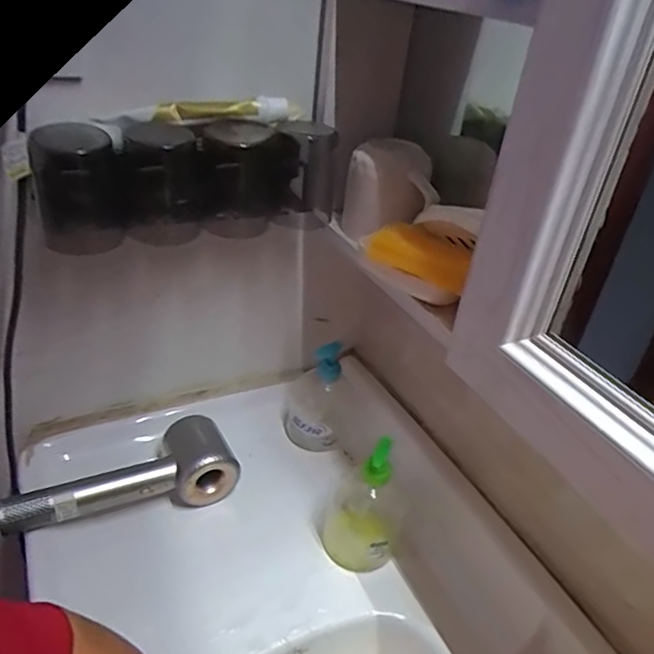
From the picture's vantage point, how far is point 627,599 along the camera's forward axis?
50.2 cm

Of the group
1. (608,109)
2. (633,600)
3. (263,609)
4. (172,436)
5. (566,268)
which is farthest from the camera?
(172,436)

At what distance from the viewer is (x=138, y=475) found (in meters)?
0.658

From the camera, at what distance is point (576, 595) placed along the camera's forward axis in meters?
0.545

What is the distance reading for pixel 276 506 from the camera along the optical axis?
0.702 meters

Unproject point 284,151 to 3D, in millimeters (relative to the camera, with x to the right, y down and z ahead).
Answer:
(-45, -182, 584)

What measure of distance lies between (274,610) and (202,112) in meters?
0.506

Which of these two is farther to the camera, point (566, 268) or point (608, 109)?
point (566, 268)

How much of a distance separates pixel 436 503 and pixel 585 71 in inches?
22.39

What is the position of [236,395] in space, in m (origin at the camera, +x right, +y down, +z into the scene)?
(-0.132, 0.100, 0.824)

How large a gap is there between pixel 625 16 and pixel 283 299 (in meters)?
0.516

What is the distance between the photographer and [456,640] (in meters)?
0.611

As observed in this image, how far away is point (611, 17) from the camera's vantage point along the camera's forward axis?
290mm

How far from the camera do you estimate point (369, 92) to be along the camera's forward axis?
61.4cm

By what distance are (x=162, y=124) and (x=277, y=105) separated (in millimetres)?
116

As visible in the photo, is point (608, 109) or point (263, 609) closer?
point (608, 109)

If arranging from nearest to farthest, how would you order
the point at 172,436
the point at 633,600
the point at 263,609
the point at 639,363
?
the point at 633,600 → the point at 263,609 → the point at 172,436 → the point at 639,363

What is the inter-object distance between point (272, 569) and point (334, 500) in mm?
103

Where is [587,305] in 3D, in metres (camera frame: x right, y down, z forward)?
(0.525, -0.044, 1.134)

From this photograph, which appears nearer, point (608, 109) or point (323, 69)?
point (608, 109)

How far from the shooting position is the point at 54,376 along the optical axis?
71.0 centimetres

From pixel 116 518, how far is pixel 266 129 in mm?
478

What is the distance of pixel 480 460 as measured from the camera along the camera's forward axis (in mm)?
678
